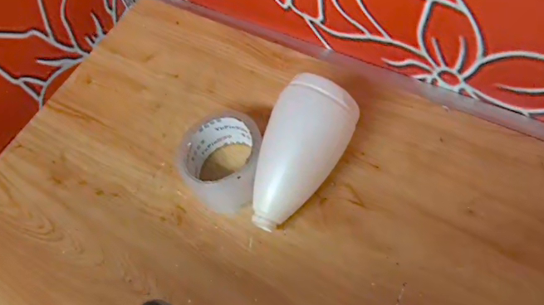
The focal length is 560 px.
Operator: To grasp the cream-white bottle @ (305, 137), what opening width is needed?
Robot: I'd say 0.072 meters.
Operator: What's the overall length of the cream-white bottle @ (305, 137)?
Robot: 0.147 meters end to end.
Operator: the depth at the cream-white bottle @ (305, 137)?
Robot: It's roughly 0.526 meters from the lens.
